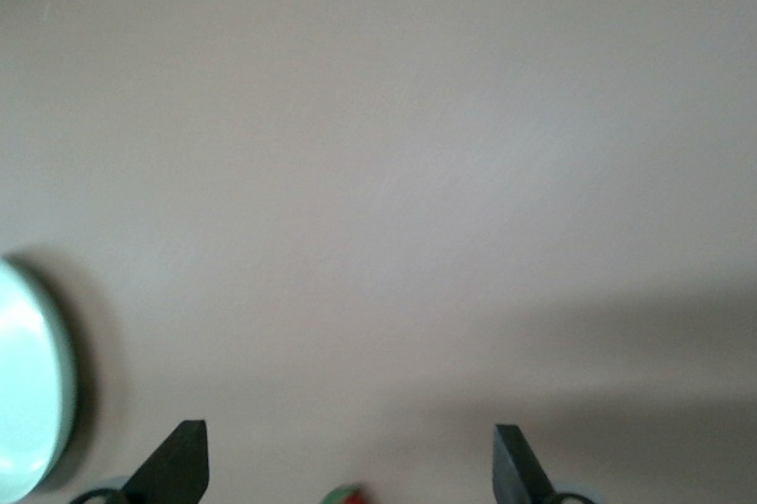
Fingertips: closer than 80 centimetres to the mint-green plate at pixel x=21, y=393? Yes or no? (Use "None" if it's out of view.)
Answer:
Yes.
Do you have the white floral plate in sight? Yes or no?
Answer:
No.
